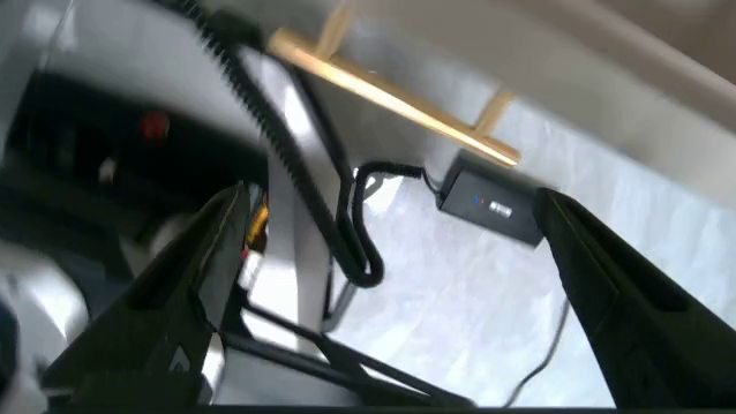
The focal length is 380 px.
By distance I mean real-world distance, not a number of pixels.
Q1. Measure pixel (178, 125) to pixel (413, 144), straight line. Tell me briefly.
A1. 0.352 m

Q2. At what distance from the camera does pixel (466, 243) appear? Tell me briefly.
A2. Approximately 0.725 m.

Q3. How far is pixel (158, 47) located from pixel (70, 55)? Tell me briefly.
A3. roughly 0.127 m

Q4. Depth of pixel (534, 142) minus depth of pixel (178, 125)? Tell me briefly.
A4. Estimated 0.110 m.

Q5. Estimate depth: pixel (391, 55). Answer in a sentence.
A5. That's 0.594 m.

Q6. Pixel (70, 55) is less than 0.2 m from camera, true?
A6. no

